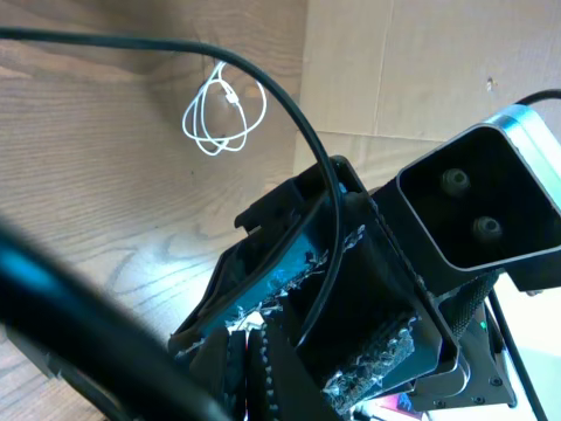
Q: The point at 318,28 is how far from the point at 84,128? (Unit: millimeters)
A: 623 millimeters
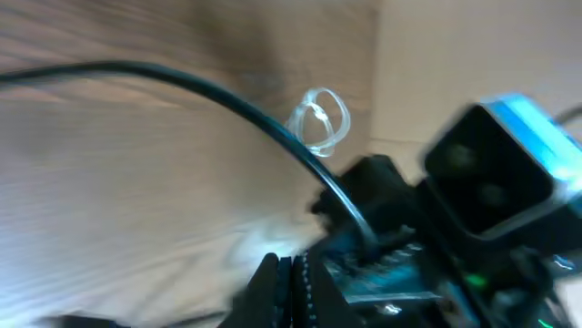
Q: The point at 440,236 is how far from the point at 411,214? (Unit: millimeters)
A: 17 millimeters
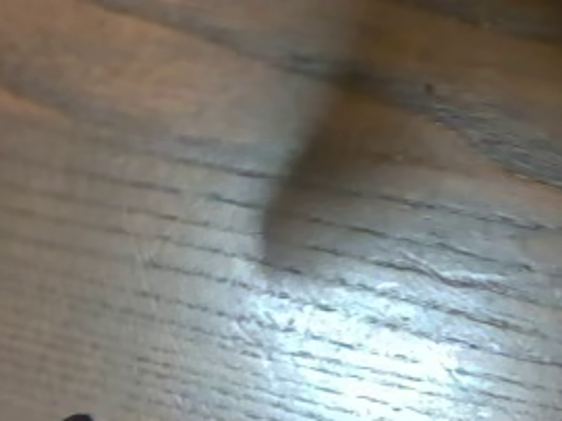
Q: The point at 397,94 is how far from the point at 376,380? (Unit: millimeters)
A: 52 millimeters
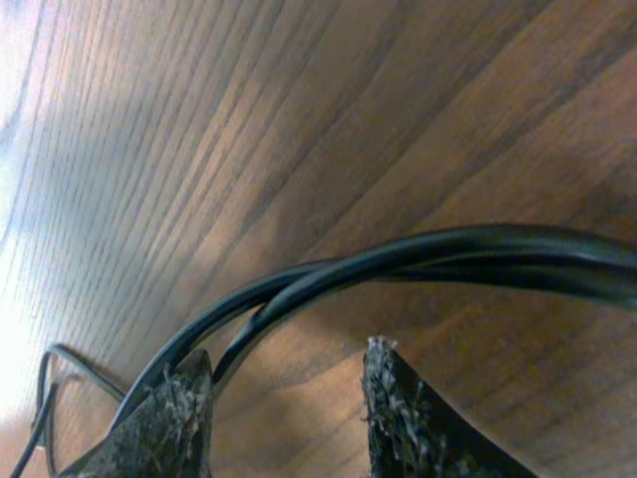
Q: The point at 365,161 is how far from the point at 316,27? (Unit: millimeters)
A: 36 millimeters
